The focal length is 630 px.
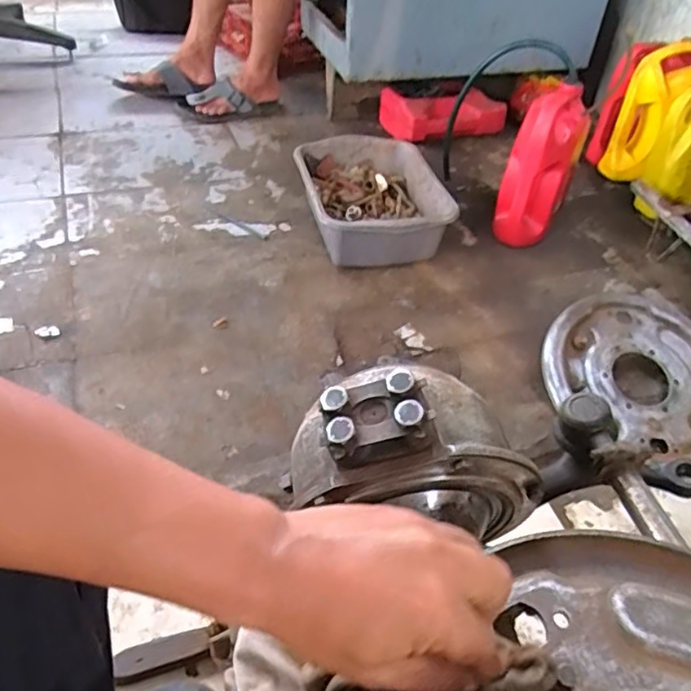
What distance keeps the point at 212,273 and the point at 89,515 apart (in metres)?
0.905

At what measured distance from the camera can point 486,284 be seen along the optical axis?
113.2cm

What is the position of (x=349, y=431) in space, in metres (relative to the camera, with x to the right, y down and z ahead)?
(0.002, 0.054, 0.398)

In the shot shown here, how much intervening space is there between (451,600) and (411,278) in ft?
2.968

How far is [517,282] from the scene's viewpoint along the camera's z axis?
113.6cm

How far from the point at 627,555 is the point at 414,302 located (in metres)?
0.745

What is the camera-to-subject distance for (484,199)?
1.329 metres

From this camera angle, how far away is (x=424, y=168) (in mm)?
1198

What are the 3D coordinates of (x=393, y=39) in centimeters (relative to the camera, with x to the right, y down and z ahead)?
(9.5, -61.0, 125.3)

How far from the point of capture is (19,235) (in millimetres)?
1141

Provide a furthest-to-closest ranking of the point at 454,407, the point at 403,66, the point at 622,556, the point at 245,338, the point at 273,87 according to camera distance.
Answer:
the point at 273,87 → the point at 403,66 → the point at 245,338 → the point at 454,407 → the point at 622,556

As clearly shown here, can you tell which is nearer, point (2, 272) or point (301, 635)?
point (301, 635)

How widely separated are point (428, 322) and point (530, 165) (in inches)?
13.09

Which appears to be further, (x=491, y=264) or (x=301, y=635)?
(x=491, y=264)

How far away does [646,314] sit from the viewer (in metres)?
0.982

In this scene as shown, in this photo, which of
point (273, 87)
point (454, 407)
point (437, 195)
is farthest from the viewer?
point (273, 87)

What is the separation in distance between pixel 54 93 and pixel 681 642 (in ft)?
5.512

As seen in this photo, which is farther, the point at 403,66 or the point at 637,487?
the point at 403,66

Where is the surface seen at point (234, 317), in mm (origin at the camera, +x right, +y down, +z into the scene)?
(-184, -47, 1042)

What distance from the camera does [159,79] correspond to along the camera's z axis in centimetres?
148.8

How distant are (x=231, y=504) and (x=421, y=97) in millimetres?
1326

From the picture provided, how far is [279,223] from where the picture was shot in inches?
49.07

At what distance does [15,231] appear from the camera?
3.744 ft
